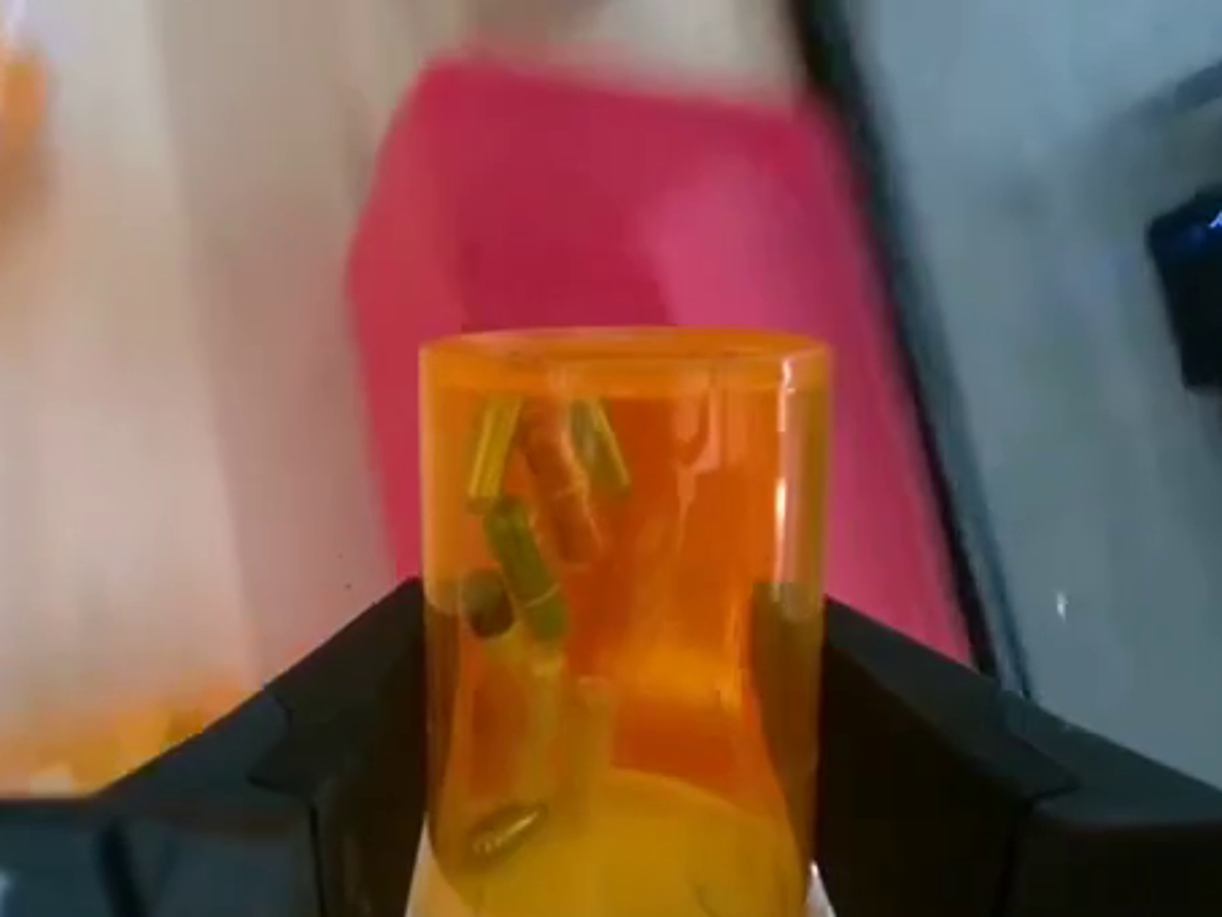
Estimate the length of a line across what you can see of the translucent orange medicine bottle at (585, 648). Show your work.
Physical span: about 4.0 cm
Endpoints: (428, 646), (819, 652)
Apparent span = sqrt((819 - 428)^2 + (652 - 646)^2) = 391 px
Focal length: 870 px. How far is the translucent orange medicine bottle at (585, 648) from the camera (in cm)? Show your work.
Distance = focal length * physical span / apparent span = 870 * 4.0 / 391 = 8.9 cm
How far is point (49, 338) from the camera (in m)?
0.194
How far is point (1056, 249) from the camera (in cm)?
199.3
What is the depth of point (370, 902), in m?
0.081
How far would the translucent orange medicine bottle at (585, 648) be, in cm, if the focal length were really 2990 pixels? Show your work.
Distance = focal length * physical span / apparent span = 2990 * 4.0 / 391 = 30.6 cm
